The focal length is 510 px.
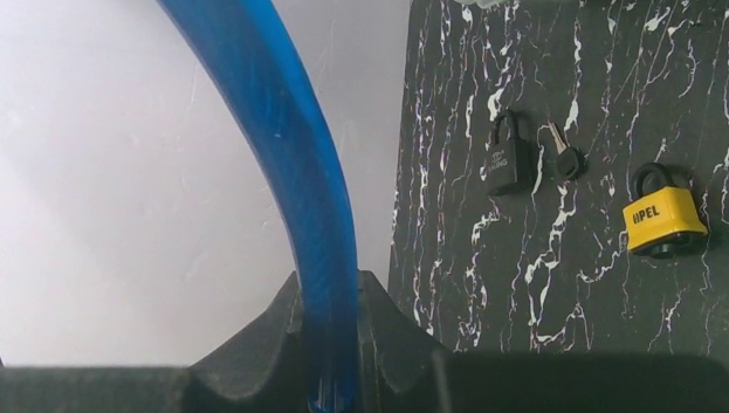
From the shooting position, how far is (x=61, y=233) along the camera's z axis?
0.736m

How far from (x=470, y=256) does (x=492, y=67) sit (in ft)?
0.740

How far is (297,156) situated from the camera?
82 mm

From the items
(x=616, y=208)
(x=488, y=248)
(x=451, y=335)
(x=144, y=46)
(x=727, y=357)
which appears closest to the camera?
(x=727, y=357)

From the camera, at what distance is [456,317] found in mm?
655

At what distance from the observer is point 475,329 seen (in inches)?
24.24

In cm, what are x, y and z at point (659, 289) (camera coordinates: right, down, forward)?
(22.0, 6.2, 38.6)

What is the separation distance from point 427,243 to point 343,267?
25.46 inches

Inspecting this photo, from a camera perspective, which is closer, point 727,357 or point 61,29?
point 727,357

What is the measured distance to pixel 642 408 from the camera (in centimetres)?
3.3

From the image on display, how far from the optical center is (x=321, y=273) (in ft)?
0.319

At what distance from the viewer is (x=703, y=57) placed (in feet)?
1.175

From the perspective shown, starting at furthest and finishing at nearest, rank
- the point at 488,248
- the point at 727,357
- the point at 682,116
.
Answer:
the point at 488,248 → the point at 682,116 → the point at 727,357

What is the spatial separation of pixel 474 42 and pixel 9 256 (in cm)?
71.7

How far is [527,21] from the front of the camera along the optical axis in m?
0.536

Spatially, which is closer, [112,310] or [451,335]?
[451,335]

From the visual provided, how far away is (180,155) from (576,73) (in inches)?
22.39

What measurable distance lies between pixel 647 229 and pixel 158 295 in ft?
2.294

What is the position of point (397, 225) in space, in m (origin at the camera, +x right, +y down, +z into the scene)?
(0.053, 0.031, 0.838)

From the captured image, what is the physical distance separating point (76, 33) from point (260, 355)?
779mm

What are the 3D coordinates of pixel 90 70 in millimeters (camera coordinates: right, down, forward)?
(-396, -196, 714)

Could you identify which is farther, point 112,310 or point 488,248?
point 112,310

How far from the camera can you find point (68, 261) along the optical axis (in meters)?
0.745
